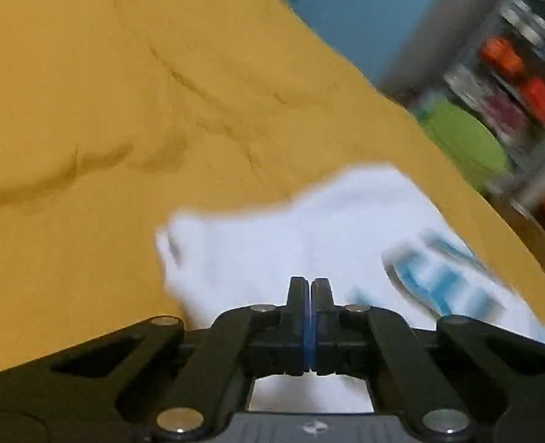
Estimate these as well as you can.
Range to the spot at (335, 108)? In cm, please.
I'd say 50.7 cm.
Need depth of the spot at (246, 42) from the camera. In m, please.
0.527 m, roughly.
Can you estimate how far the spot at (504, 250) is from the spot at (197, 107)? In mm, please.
Roughly 361 mm.
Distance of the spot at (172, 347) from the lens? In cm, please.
The spot at (172, 347) sits about 9.3 cm away.
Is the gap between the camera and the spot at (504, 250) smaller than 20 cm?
no
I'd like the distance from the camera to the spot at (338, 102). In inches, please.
Somewhere near 20.5 in.
